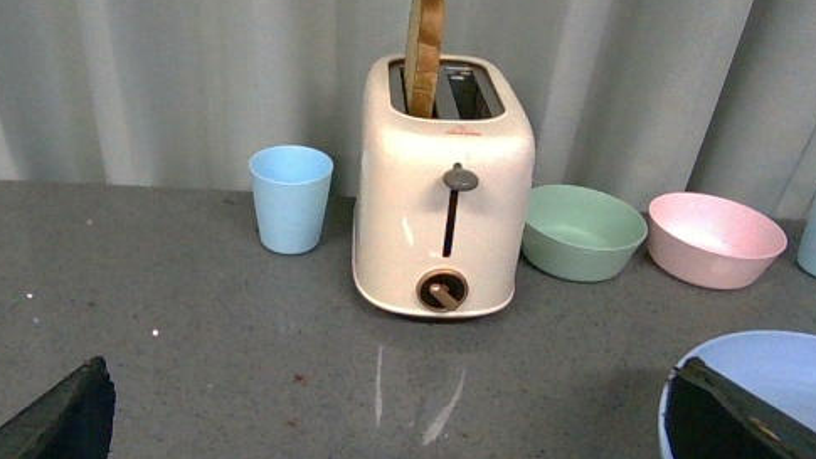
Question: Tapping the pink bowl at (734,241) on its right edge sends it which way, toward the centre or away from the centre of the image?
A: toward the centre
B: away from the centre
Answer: A

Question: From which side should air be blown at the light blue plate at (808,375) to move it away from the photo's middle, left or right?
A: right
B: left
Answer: B

